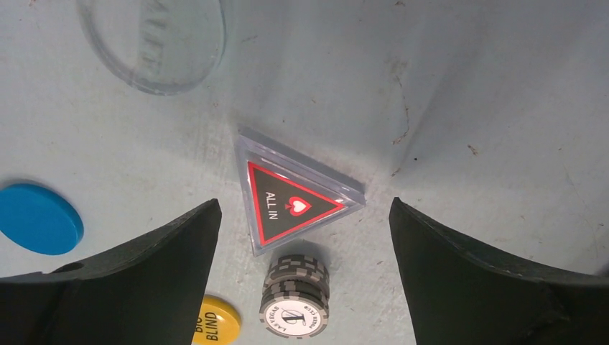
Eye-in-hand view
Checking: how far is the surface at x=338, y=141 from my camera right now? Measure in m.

The surface at x=338, y=141 sits about 0.150 metres away.

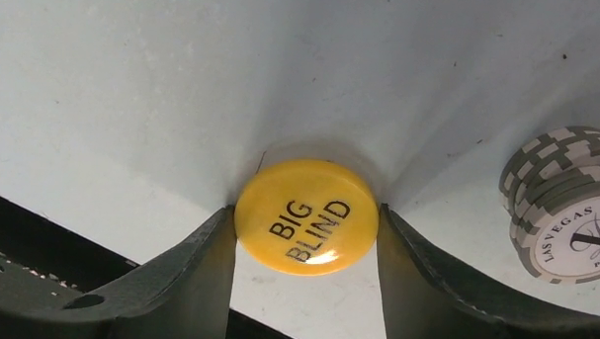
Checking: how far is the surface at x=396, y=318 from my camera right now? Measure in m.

The surface at x=396, y=318 sits about 0.114 metres away.

